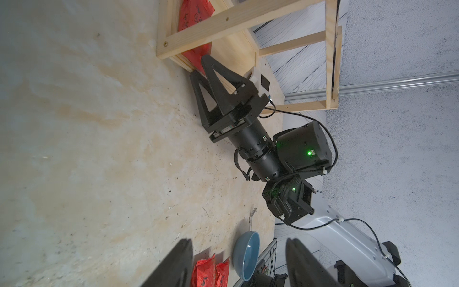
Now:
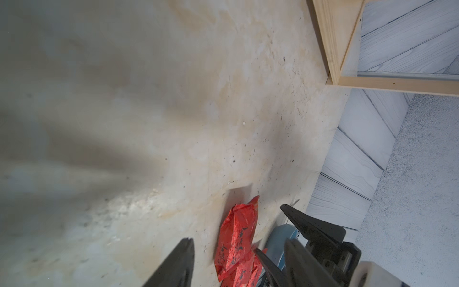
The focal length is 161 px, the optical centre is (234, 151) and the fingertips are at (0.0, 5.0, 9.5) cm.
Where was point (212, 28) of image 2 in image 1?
[128, 120]
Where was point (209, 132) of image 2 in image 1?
[141, 177]
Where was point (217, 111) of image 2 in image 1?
[144, 163]
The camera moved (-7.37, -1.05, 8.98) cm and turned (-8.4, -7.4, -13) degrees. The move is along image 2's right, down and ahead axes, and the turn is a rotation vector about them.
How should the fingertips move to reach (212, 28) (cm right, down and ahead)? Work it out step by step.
Match in image 1: (128, 120)
Lens distortion: small
Without the rotation = (128, 120) rotated by (8.4, 7.4, 13) degrees = (163, 77)
Parallax in x = 163 - 212 = -49 px
Pixels from centre = 163 - 234 = -71 px
Depth = (focal length · move right - pixels from centre · move ahead) / parallax = (161 · (-7.37) - (-71) · 8.98) / (-49) = (-1186.57 - (-637.58)) / (-49) = -548.99 / (-49) = 11.2 cm
Right of the camera ≈ -1.6 cm
Down from the camera ≈ -8.1 cm
From the fingertips = (right, down, depth) - fingertips = (-1.6, -8.1, 11.2) - (0.0, 5.0, 9.5) = (-1.6, -13.1, 1.7) cm
Between the fingers? no
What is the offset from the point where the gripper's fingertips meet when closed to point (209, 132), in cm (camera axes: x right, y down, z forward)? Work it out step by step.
Match in image 1: (141, 177)
Lens distortion: small
Without the rotation = (141, 177) rotated by (8.4, 7.4, 13) degrees = (166, 135)
Parallax in x = 166 - 209 = -43 px
Pixels from centre = 166 - 234 = -68 px
Depth = (focal length · move right - pixels from centre · move ahead) / parallax = (161 · (-7.37) - (-68) · 8.98) / (-43) = (-1186.57 - (-610.64)) / (-43) = -575.93 / (-43) = 13.4 cm
Right of the camera = (x - centre x) · depth / focal length = (209 - 234) · 13.4 / 161 = -2.1 cm
Down from the camera = (y - centre y) · depth / focal length = (132 - 151) · 13.4 / 161 = -1.6 cm
From the fingertips = (right, down, depth) - fingertips = (-2.1, -1.6, 13.4) - (0.0, 5.0, 9.5) = (-2.1, -6.6, 3.9) cm
Between the fingers? no
